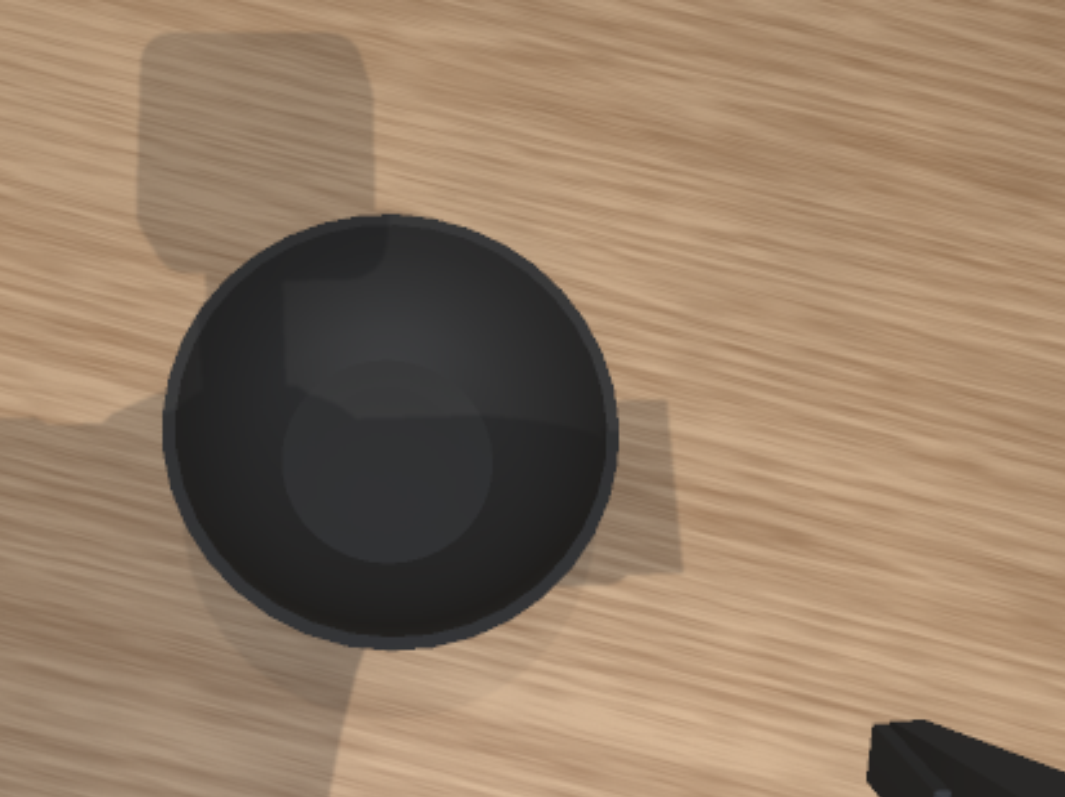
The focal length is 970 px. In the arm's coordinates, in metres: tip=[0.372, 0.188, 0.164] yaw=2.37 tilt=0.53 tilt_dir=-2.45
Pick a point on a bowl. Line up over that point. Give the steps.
Bowl: at (390, 432)
Spot straight below the gripper: (377, 742)
Offset right in the image ≈ 0.004 m
Offset up in the image ≈ 0.082 m
Image right, in the arm's axes = (cos(yaw), sin(yaw)) = (cos(2.37), sin(2.37)) = (-0.717, 0.697)
Image up, in the arm's axes = (-sin(yaw), cos(yaw)) = (-0.697, -0.717)
Move = offset right × image right + offset up × image up = 0.004 × (-0.717, 0.697) + 0.082 × (-0.697, -0.717) = (-0.060, -0.056) m
New position = tip + move = (0.372, 0.188) + (-0.060, -0.056) = (0.312, 0.132) m
Length of the move = √((-0.060)² + (-0.056)²) = 0.082 m
Already lined up (within 0.02 m)? 0.082 ≥ 0.02, so no
